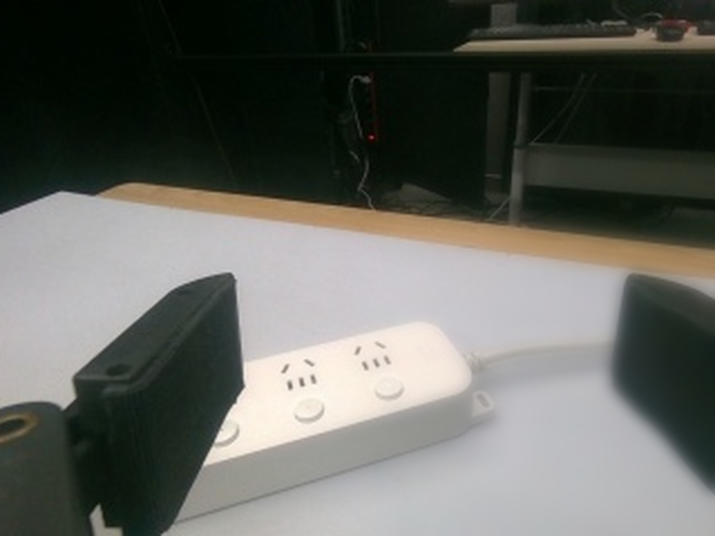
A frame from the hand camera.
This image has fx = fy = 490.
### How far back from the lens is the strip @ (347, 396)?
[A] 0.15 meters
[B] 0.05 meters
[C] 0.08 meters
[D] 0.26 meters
[D]

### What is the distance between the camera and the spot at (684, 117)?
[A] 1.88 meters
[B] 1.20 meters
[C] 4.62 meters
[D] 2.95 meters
[A]

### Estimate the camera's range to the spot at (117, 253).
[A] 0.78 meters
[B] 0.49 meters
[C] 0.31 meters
[B]

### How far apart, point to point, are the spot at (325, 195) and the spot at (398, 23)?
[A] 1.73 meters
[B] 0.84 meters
[B]

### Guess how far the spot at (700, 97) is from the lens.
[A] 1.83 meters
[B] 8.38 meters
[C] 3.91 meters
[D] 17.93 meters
[A]

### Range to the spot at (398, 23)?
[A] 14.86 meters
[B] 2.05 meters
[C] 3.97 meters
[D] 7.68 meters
[B]

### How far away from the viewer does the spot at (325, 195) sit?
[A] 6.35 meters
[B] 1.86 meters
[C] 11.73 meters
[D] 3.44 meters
[B]

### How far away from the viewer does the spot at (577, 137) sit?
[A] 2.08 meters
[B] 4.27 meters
[A]

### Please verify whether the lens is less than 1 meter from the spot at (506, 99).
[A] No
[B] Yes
[A]

